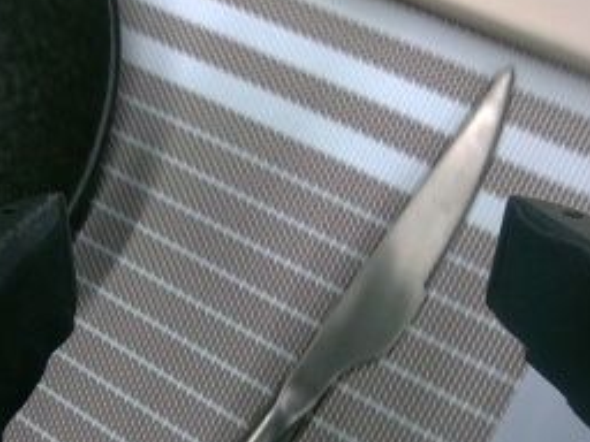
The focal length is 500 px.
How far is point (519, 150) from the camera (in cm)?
15.6
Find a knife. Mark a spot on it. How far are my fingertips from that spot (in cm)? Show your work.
Where the fingertips would meet: pixel (291, 248), depth: about 11.2 cm
Knife: pixel (381, 302), depth: about 15.5 cm
Forward = object depth - fingertip depth = 15.5 - 11.2 = 4.3 cm
Right of the fingertips: about 3.2 cm
Down from the fingertips: about 1.8 cm
Distance = sqrt(forward^2 + right^2 + down^2) = sqrt(4.3^2 + 3.2^2 + 1.8^2) = 5.7 cm
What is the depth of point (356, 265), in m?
0.159
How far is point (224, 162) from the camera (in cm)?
17.1
